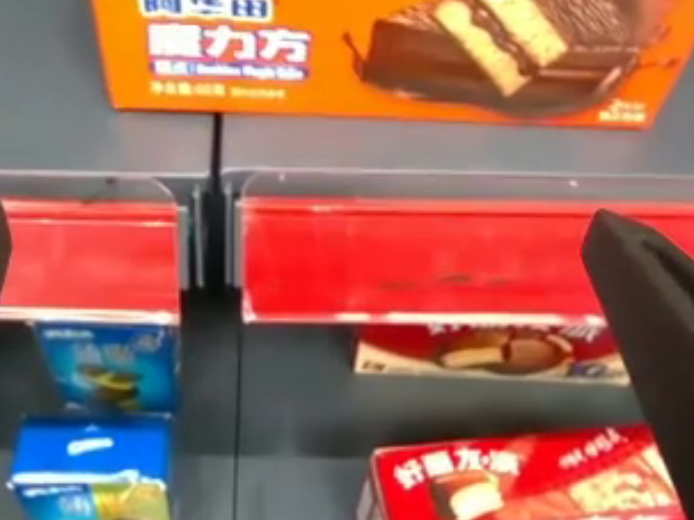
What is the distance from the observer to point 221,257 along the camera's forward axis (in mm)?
246

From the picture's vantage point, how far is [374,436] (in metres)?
0.616

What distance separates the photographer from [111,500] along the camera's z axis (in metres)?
0.470

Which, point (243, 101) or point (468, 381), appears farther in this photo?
point (468, 381)

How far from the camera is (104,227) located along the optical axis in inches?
8.91

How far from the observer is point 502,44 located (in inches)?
9.11

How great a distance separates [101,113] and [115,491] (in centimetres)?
29.6

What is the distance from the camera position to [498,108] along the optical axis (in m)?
0.252

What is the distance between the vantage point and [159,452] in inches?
18.27

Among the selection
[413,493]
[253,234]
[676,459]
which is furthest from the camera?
[413,493]

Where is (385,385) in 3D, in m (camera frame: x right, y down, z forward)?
(0.029, 0.106, 0.643)

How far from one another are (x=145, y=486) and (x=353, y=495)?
0.186m

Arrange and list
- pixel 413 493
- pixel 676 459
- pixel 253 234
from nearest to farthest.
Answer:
pixel 676 459
pixel 253 234
pixel 413 493

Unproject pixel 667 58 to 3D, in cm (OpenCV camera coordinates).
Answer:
(9.4, -6.0, 23.8)

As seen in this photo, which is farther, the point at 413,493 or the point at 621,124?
the point at 413,493

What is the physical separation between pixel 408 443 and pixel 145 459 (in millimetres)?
235

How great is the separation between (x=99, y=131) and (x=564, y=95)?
0.150 meters

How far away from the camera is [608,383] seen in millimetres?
668

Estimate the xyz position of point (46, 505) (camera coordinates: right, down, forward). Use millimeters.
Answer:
(-196, 160, 467)

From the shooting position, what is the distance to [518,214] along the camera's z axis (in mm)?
239

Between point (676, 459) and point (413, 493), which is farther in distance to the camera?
point (413, 493)

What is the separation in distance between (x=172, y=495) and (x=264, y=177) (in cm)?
34.4
